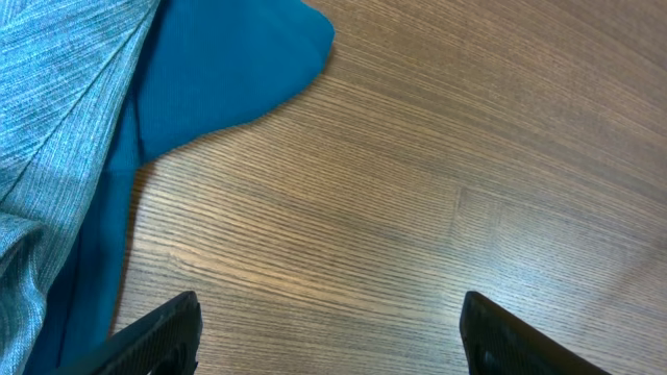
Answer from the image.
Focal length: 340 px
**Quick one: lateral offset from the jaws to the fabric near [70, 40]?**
4.3 inches left or so.

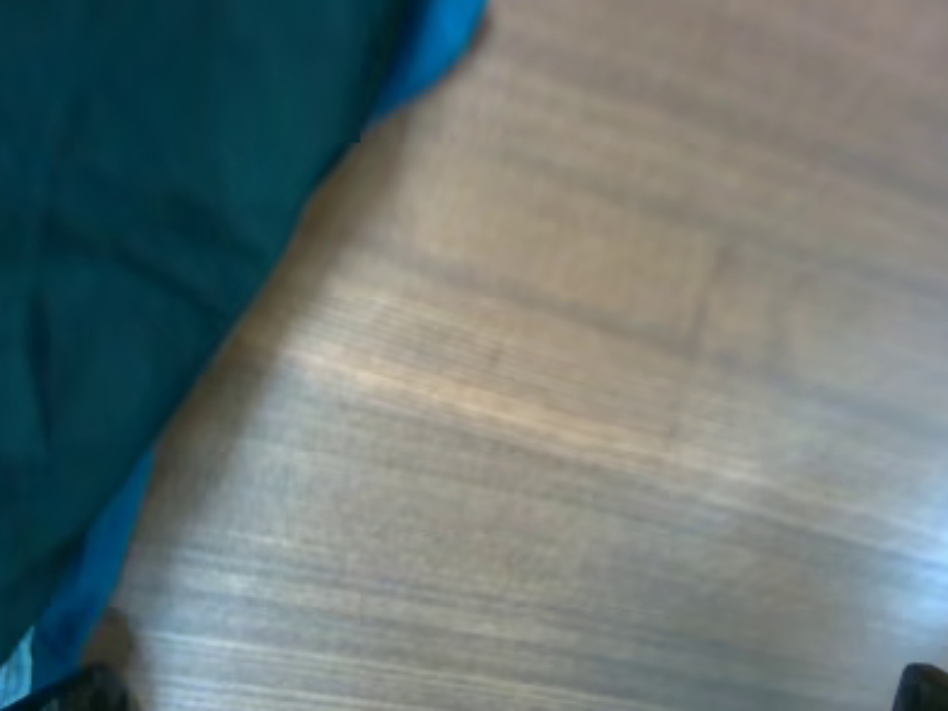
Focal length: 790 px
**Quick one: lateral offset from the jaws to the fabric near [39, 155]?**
5.0 inches left or so.

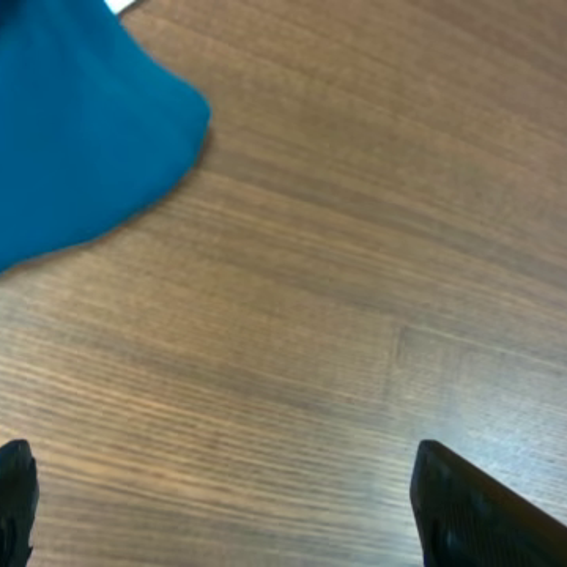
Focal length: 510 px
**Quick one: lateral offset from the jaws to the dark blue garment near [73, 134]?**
2.4 inches left or so.

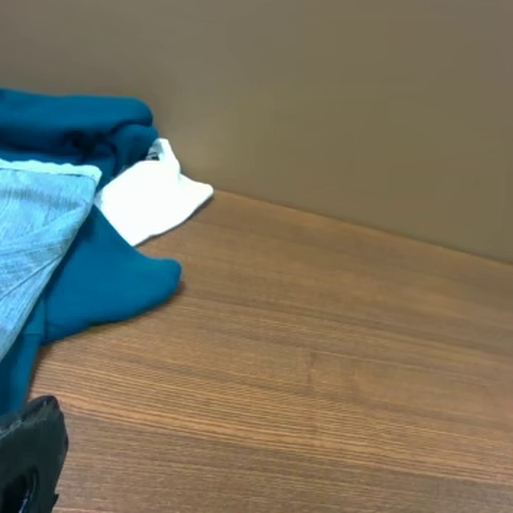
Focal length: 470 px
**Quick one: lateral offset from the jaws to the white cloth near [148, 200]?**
6.2 inches left or so.

